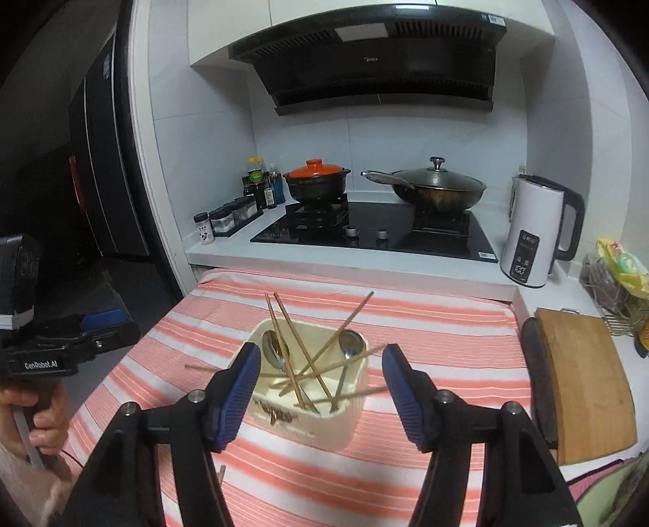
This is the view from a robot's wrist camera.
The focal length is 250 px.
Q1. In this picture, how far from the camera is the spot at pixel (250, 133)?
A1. It's roughly 104.2 cm from the lens.

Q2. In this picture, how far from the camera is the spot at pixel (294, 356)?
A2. It's roughly 38.8 cm from the lens.

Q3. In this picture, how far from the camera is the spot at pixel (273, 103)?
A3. It's roughly 95.5 cm from the lens.

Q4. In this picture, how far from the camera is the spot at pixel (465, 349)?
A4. It's roughly 40.2 cm from the lens.

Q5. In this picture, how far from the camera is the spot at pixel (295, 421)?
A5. It's roughly 25.6 cm from the lens.

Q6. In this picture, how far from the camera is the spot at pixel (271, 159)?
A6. It's roughly 112.7 cm from the lens.

